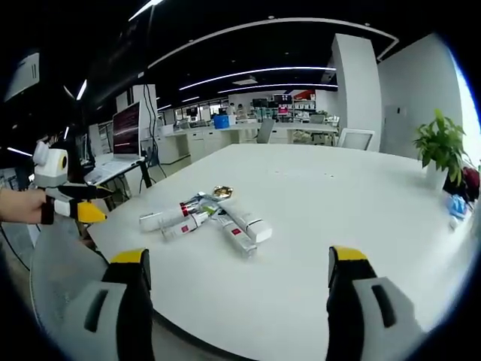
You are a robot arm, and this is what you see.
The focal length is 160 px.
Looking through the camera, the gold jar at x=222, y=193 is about 50 cm away.
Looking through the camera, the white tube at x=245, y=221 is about 32 cm away.
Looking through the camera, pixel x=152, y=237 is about 33 cm away.
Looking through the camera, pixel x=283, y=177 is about 57 cm away.
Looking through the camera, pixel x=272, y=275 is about 22 cm away.
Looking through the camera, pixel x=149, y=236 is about 33 cm away.
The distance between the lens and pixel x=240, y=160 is 83 cm.
